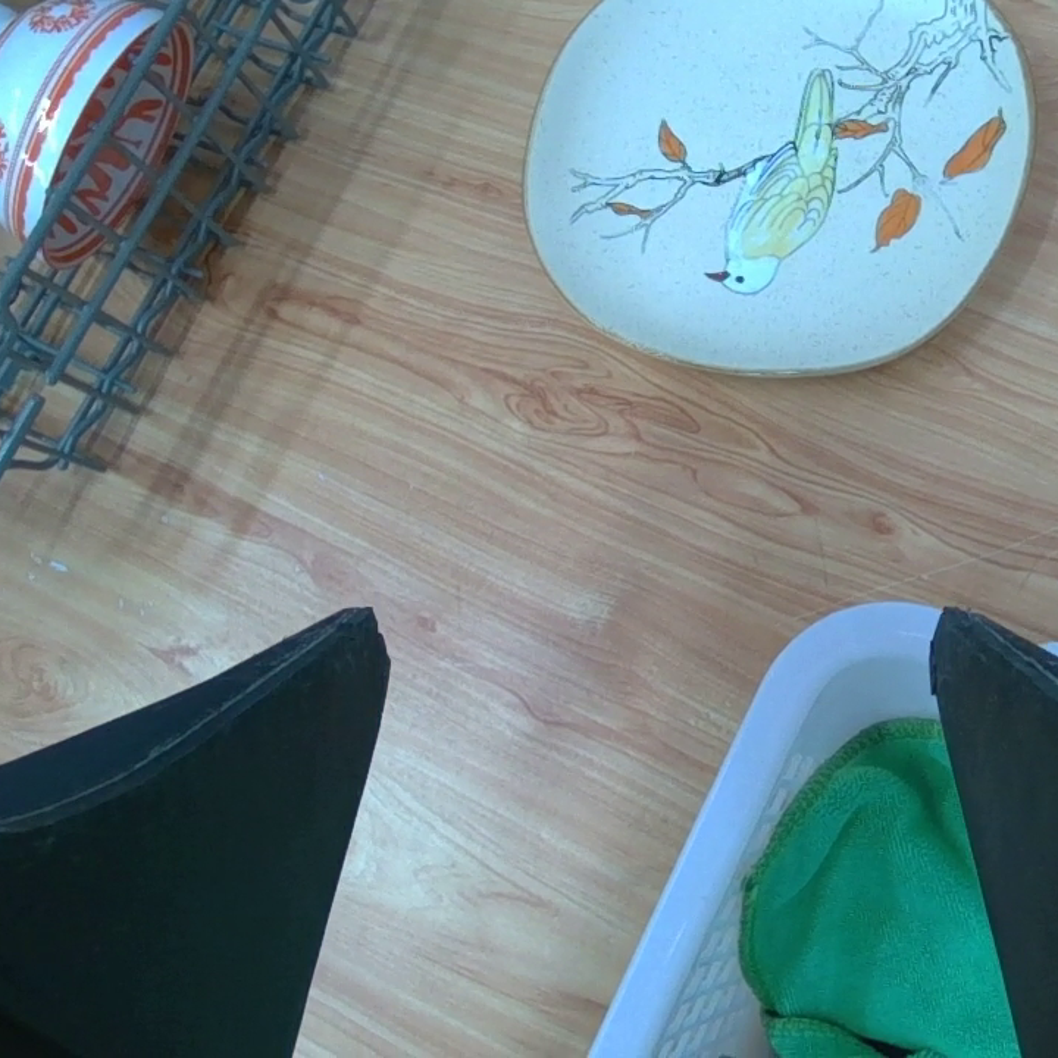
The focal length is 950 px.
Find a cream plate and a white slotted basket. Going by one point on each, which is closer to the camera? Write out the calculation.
Cream plate: pixel (779, 141), depth ≈ 39.0 cm
White slotted basket: pixel (851, 678), depth ≈ 25.7 cm
Comparison: 25.7 < 39.0
Closer: white slotted basket
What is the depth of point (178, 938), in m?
0.087
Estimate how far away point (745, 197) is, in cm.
38.7
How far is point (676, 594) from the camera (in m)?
0.368
